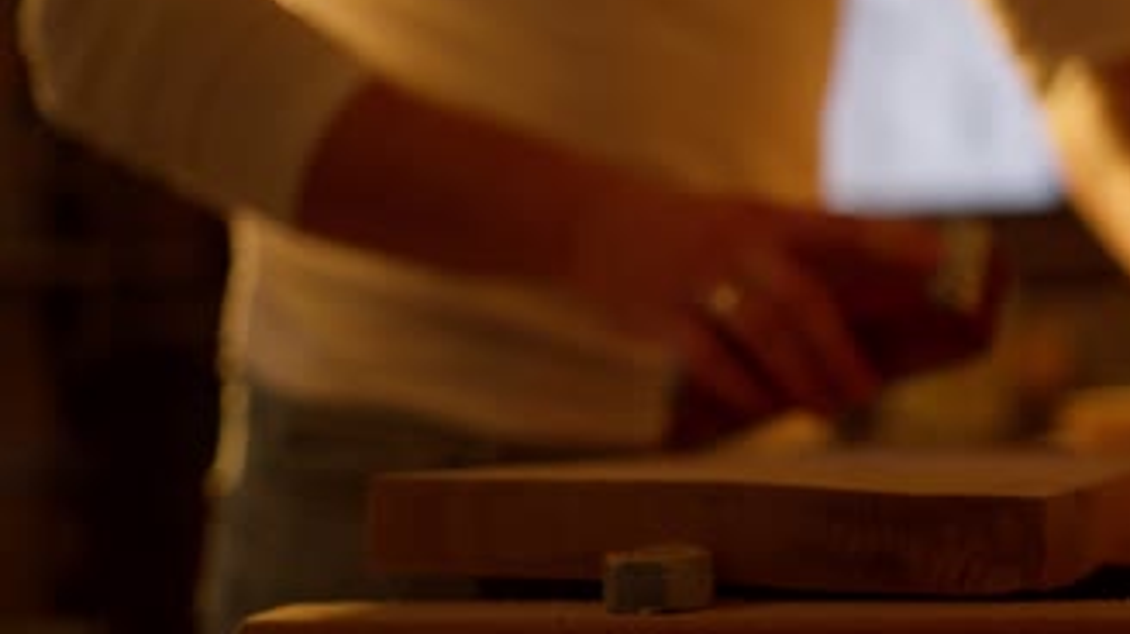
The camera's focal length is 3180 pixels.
**Question:** What's the distance from my viewpoint to the small wooden block in feet? Leave out the unit.
**Answer:** 4.4

**Question:** distance from camera to the wooden cutting board in feet? Leave out the unit.
**Answer:** 4.5

